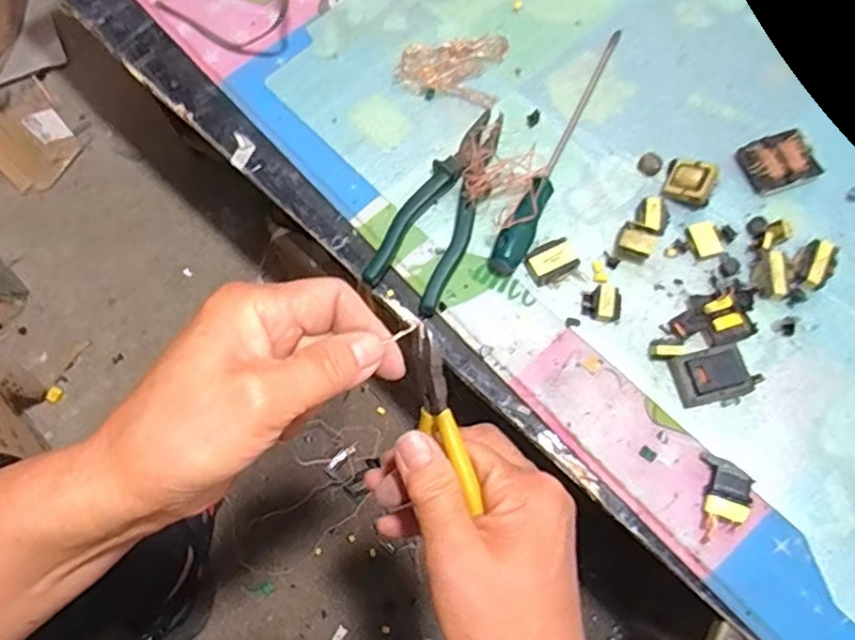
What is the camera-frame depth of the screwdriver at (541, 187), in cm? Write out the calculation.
Edge pixels: (619, 30), (497, 275)
Physical span parallel to the image plane ≈ 24.9 cm
Span in the image = √((619 - 497)² + (275 - 30)²) = 274 px
Focal length ≈ 630 px
Distance from the camera = focal length · physical span / span in the image = 630 · 24.9 / 274 = 57.3 cm
